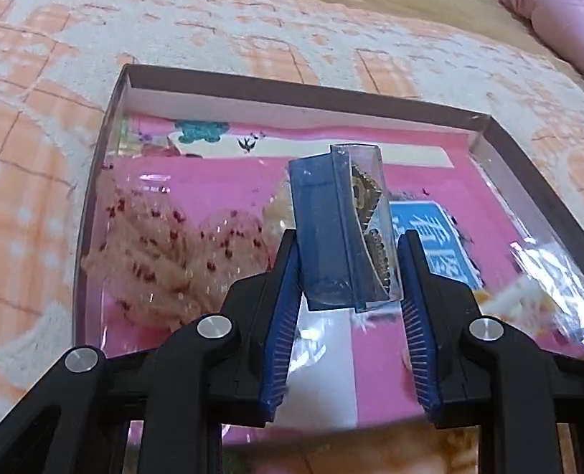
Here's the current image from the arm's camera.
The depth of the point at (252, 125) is 12.0 in.
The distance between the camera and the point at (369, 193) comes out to 4.6 in.
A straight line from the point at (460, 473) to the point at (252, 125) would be 9.9 in long.
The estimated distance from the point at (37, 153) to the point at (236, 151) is 5.1 in.
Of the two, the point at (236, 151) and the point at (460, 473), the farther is the point at (236, 151).
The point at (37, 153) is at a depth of 9.1 in.
